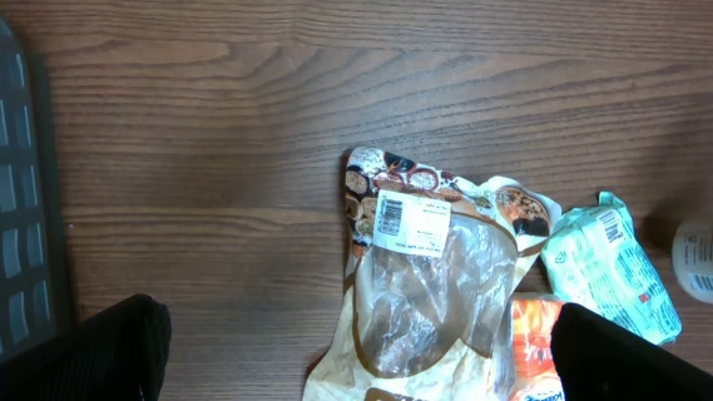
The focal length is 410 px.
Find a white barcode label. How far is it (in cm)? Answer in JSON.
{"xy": [412, 217], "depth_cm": 27.0}
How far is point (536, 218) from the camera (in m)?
0.274
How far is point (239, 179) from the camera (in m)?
0.305
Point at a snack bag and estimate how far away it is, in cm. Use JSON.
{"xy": [602, 273], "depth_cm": 31.3}
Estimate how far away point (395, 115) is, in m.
0.313
